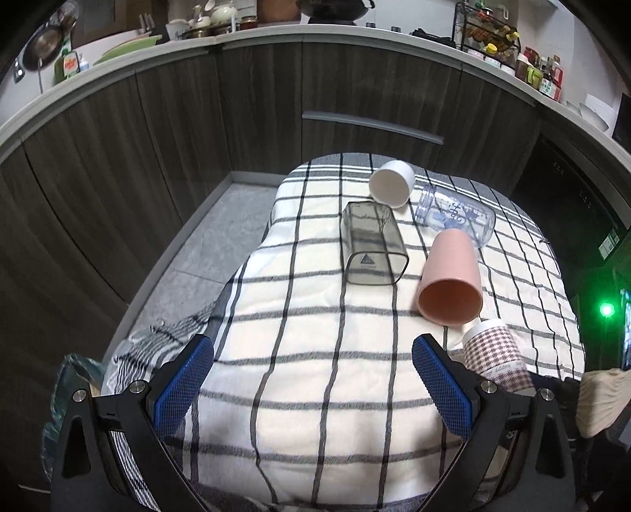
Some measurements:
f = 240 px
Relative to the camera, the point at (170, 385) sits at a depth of 0.066 m.
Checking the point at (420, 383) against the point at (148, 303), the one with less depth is the point at (420, 383).
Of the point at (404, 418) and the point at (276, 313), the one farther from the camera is the point at (276, 313).
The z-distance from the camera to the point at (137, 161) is 0.559 m.
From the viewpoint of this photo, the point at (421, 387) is 0.201 m away.
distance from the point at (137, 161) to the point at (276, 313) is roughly 0.708 m
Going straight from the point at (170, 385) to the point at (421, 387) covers 0.222 m.
